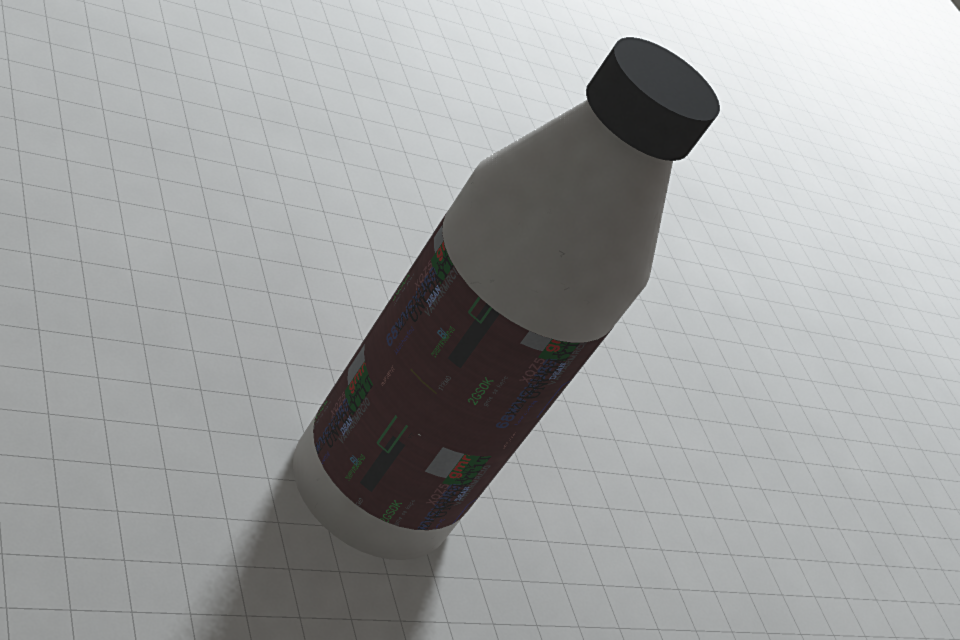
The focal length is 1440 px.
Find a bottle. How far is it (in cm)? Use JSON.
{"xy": [502, 308], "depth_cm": 36.0}
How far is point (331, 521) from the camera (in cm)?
41.5
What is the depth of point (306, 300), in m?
0.483
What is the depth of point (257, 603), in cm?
38.6
